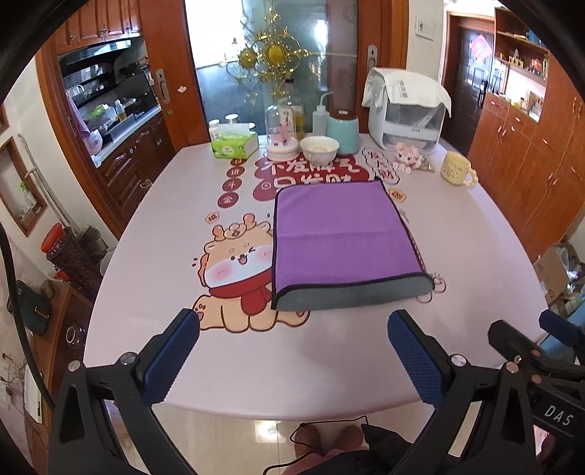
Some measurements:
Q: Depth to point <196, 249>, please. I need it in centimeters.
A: Around 45.4cm.
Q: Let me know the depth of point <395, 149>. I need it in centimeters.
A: Roughly 63.0cm.
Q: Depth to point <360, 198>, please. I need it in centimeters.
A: Approximately 52.3cm.
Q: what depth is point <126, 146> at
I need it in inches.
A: Roughly 47.6in from the viewpoint.
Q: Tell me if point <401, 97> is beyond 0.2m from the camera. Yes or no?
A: Yes
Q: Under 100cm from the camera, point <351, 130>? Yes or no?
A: Yes
